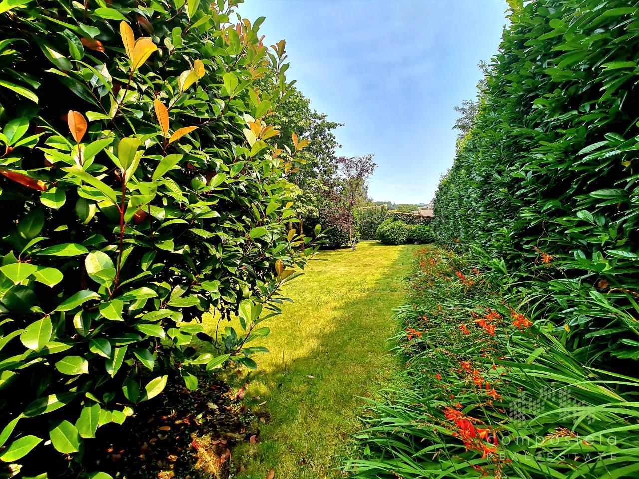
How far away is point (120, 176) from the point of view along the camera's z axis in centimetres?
87

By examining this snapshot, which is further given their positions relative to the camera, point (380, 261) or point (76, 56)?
point (380, 261)

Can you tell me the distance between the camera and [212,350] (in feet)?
9.70

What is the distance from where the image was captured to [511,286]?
2328mm

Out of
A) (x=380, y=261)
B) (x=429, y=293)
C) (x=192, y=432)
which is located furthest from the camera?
(x=380, y=261)

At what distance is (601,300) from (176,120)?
2.54 metres

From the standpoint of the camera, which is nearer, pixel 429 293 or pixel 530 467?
pixel 530 467

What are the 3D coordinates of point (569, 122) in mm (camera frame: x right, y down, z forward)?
(1891, -882, 1693)

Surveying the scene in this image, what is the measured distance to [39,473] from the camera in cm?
81

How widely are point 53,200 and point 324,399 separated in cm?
252

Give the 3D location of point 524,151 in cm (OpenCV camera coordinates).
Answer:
(211, -90, 230)

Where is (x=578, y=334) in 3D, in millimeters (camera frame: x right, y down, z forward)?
(1793, 654, 1547)

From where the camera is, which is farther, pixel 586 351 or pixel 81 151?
pixel 586 351

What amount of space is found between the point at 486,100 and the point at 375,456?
4.79m

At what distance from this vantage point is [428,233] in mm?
11719

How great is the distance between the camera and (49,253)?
67cm

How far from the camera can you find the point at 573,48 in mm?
1442

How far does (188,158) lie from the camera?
1116 mm

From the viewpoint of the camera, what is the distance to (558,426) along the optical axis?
43.6 inches

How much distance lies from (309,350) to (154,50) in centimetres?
337

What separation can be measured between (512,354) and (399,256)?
31.0 feet

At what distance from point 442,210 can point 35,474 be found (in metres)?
9.64

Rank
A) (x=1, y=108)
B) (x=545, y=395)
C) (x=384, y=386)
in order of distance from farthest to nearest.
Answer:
1. (x=384, y=386)
2. (x=545, y=395)
3. (x=1, y=108)
